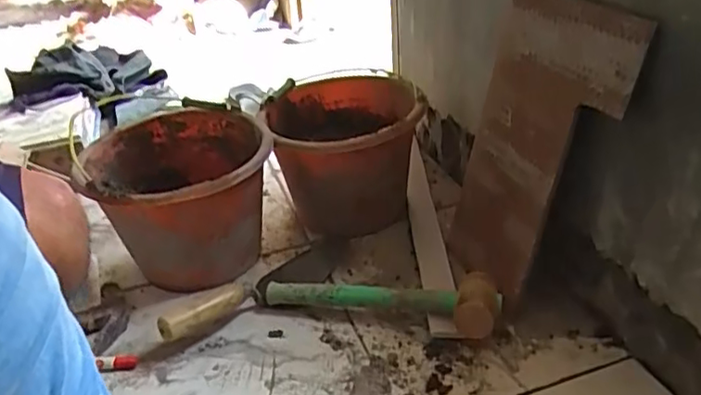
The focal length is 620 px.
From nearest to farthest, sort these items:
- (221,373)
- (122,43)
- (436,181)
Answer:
1. (221,373)
2. (436,181)
3. (122,43)

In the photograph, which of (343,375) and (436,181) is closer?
(343,375)

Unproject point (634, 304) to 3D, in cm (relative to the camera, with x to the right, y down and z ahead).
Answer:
(35.3, 13.3, 76.5)

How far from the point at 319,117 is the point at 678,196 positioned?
71.8 cm

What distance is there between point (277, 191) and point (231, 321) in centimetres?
36.5

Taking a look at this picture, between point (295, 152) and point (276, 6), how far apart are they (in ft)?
6.240

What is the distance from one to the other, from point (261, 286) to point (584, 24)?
0.572m

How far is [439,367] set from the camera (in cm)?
75.6

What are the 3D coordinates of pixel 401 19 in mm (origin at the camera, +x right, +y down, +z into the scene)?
(135, -476, 1641)

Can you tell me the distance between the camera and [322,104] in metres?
1.180

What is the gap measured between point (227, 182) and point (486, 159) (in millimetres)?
355

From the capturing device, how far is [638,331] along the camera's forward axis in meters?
0.776

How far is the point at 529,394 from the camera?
70.6 centimetres

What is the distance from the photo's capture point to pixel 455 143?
1.109 metres

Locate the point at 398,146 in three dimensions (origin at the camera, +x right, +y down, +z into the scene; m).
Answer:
(0.070, -0.076, 0.907)

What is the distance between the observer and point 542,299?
32.73 inches

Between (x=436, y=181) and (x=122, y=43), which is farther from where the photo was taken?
(x=122, y=43)

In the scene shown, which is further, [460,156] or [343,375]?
[460,156]

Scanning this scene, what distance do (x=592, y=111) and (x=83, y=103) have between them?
1.185 m

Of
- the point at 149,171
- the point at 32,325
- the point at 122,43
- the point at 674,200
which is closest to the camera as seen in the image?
the point at 32,325

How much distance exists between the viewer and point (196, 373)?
789mm

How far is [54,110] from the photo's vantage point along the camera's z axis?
1383 mm

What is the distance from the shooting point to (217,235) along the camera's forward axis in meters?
0.866
